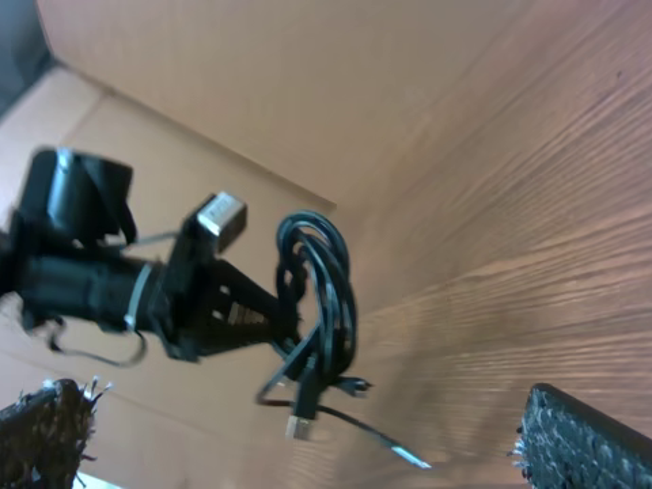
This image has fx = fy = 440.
[request] need distance the surface at (x=235, y=330) to the surface at (x=497, y=60)
a: 0.227 meters
b: 0.488 meters
[reply] b: 0.488 meters
[request] whats closer to the camera the surface at (x=193, y=261) or the surface at (x=497, y=60)
a: the surface at (x=497, y=60)
b: the surface at (x=193, y=261)
[reply] b: the surface at (x=193, y=261)
[request] How far does the surface at (x=203, y=226) lie from the point of view of this shot?
a: 0.357 meters
b: 0.193 meters
[reply] a: 0.357 meters
[request] Which would the camera see as farther away: the surface at (x=319, y=98) or the surface at (x=235, y=330)?
a: the surface at (x=235, y=330)
b: the surface at (x=319, y=98)
[reply] b: the surface at (x=319, y=98)
[request] How far into the scene is the surface at (x=220, y=137), counting from the camera?
a: 1.046 meters
b: 0.608 meters
c: 0.206 meters
d: 0.353 meters
[reply] a: 1.046 meters
[request] How far off is the surface at (x=285, y=148) from whoever took this picture?
a: 0.991 meters
b: 0.682 meters
c: 0.469 meters
[reply] a: 0.991 meters
[request] What's the as-the-crow-flies distance from the surface at (x=193, y=261) to the surface at (x=319, y=98)?
a: 0.387 meters
b: 0.586 meters
c: 0.256 meters
d: 0.169 meters
[reply] b: 0.586 meters
